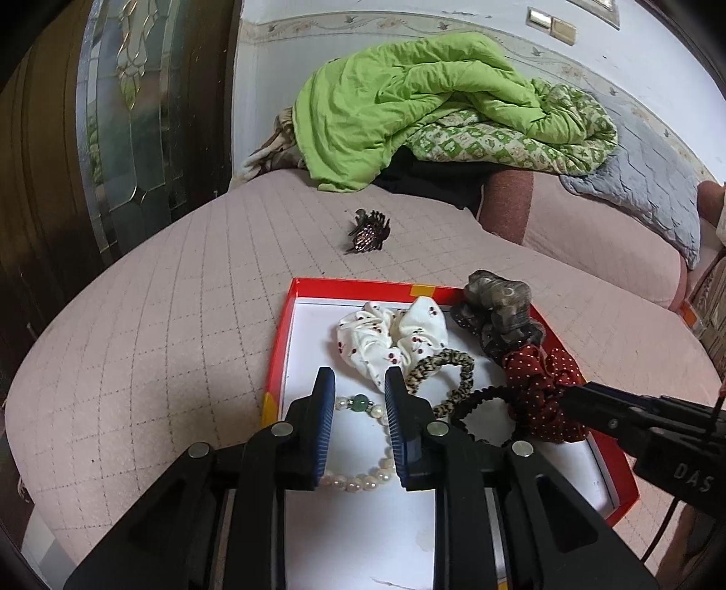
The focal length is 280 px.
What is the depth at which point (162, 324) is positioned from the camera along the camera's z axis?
0.719 feet

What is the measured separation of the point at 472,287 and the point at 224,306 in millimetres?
235

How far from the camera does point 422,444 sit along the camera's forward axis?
7.4 centimetres

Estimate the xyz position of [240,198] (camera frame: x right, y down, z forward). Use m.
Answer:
(-0.236, -0.207, 0.486)

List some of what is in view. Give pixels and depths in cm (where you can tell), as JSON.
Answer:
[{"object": "shallow red tray", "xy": [278, 345], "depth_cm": 18.8}, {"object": "pearl bracelet", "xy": [363, 481]}, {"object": "pink quilted bed", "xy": [150, 318], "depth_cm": 22.2}, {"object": "green comforter", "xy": [409, 105], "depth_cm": 48.2}]

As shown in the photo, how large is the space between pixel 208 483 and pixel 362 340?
5.49 inches

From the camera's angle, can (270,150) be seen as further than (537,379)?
Yes

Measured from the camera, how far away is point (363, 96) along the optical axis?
19.50 inches

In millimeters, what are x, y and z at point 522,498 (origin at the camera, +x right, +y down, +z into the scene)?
(38, 46, 46)

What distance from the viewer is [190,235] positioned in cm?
36.4

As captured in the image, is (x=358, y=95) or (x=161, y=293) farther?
(x=358, y=95)

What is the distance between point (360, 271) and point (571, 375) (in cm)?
25.6

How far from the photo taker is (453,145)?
1.685ft

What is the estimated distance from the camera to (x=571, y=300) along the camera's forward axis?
1.219 feet

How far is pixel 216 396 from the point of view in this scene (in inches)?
6.90

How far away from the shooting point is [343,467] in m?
0.148

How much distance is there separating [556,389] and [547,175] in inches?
22.04

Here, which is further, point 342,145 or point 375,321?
point 342,145
